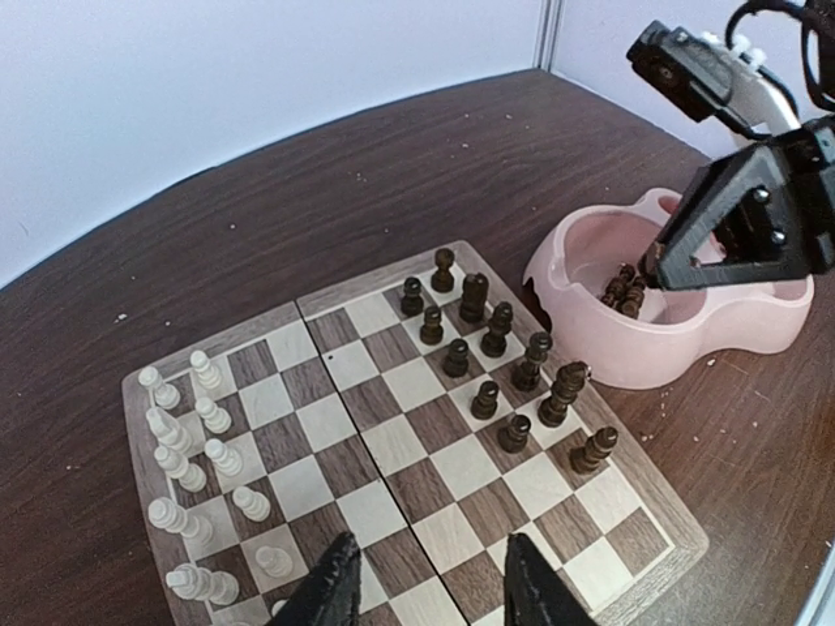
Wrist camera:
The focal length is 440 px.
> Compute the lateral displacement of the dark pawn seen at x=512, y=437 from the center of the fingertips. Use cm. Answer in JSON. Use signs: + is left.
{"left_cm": -4.3}
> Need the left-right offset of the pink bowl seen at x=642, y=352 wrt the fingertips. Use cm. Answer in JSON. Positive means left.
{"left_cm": -14.2}
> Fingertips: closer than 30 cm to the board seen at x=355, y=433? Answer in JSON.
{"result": true}
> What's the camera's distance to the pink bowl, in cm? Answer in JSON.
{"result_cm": 27.5}
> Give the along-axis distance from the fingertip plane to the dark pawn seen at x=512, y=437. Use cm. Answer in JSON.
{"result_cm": 12.4}
